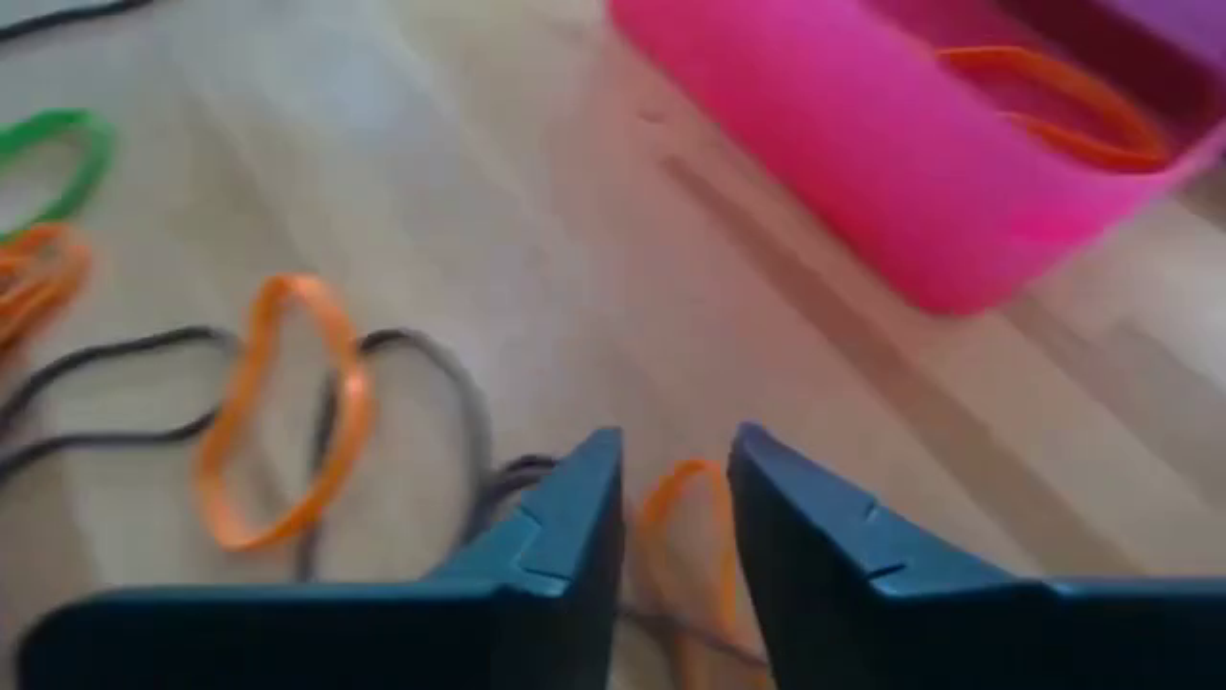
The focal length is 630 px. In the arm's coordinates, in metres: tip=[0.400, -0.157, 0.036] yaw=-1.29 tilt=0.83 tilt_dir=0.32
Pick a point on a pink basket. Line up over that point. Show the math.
Pink basket: pixel (901, 154)
Where the gripper would land: (678, 506)
Error right in the picture ≈ 0.049 m
Error up in the picture ≈ 0.064 m
Picture right, in the arm's axes = (cos(yaw), sin(yaw)) = (cos(-1.29), sin(-1.29)) = (0.277, -0.961)
Picture up, in the arm's axes = (-sin(yaw), cos(yaw)) = (0.961, 0.277)
Move = error right × picture right + error up × picture up = 0.049 × (0.277, -0.961) + 0.064 × (0.961, 0.277) = (0.075, -0.029) m
Goal = tip + move = (0.400, -0.157) + (0.075, -0.029) = (0.475, -0.186) m
Distance to move = √(0.075² + (-0.029)²) = 0.080 m
Already lined up (within 0.02 m)? 0.080 ≥ 0.02, so no
